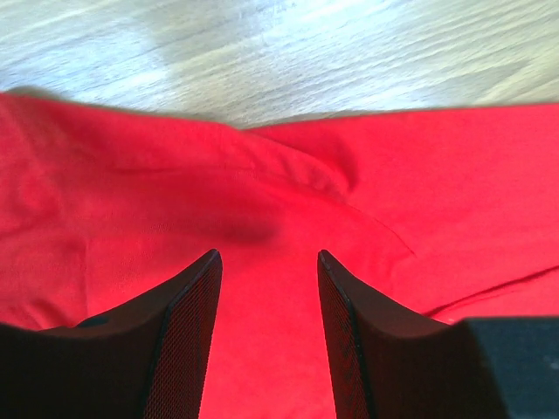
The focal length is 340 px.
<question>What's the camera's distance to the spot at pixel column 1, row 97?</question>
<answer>The camera is 14.5 cm from the spot at pixel column 1, row 97.</answer>
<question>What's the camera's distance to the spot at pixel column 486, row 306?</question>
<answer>The camera is 26.6 cm from the spot at pixel column 486, row 306.</answer>
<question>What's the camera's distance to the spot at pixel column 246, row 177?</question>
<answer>The camera is 18.4 cm from the spot at pixel column 246, row 177.</answer>
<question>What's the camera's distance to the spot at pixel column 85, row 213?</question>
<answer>The camera is 17.1 cm from the spot at pixel column 85, row 213.</answer>
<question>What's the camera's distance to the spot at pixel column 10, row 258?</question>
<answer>The camera is 17.3 cm from the spot at pixel column 10, row 258.</answer>
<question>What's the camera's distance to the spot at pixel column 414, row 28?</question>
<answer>The camera is 17.3 cm from the spot at pixel column 414, row 28.</answer>
